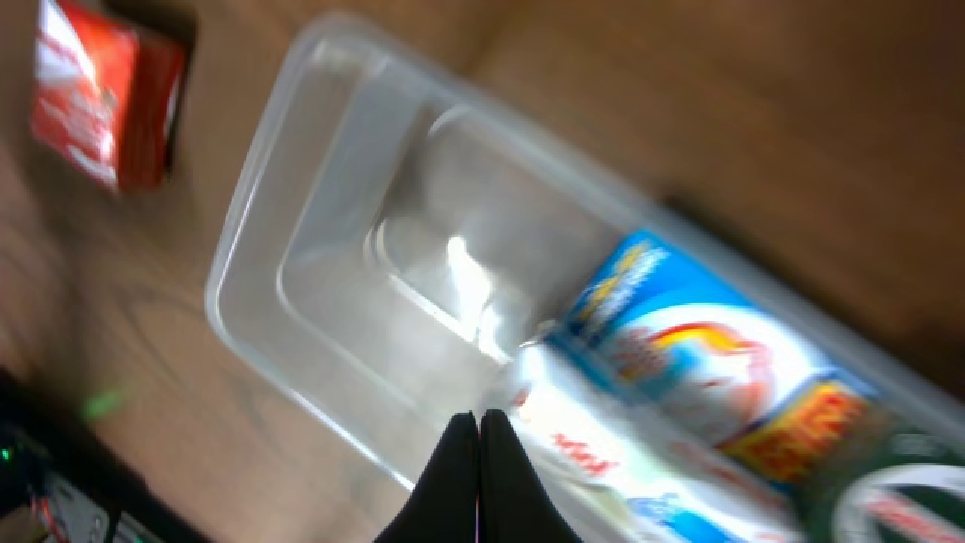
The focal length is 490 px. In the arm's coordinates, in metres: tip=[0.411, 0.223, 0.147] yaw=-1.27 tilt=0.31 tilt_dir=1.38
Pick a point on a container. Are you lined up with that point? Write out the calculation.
Container: pixel (427, 225)
Where the gripper would land: (568, 256)
Offset right in the picture ≈ -0.073 m
Offset up in the picture ≈ 0.011 m
Picture right, in the arm's axes = (cos(yaw), sin(yaw)) = (cos(-1.27), sin(-1.27)) = (0.296, -0.955)
Picture up, in the arm's axes = (-sin(yaw), cos(yaw)) = (0.955, 0.296)
Move = offset right · picture right + offset up · picture up = -0.073 · (0.296, -0.955) + 0.011 · (0.955, 0.296) = (-0.011, 0.073) m
Target = tip + move = (0.411, 0.223) + (-0.011, 0.073) = (0.400, 0.296) m
Length of the move = √((-0.011)² + 0.073²) = 0.074 m
Lined up (within 0.02 m)? 0.074 ≥ 0.02, so no
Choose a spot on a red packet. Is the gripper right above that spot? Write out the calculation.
Red packet: pixel (109, 68)
Where the gripper would land: (568, 256)
Offset right in the picture ≈ -0.228 m
Offset up in the picture ≈ 0.089 m
Picture right, in the arm's axes = (cos(yaw), sin(yaw)) = (cos(-1.27), sin(-1.27)) = (0.296, -0.955)
Picture up, in the arm's axes = (-sin(yaw), cos(yaw)) = (0.955, 0.296)
Move = offset right · picture right + offset up · picture up = -0.228 · (0.296, -0.955) + 0.089 · (0.955, 0.296) = (0.018, 0.244) m
Target = tip + move = (0.411, 0.223) + (0.018, 0.244) = (0.429, 0.467) m
Length of the move = √(0.018² + 0.244²) = 0.245 m
Lined up (within 0.02 m)? 0.245 ≥ 0.02, so no
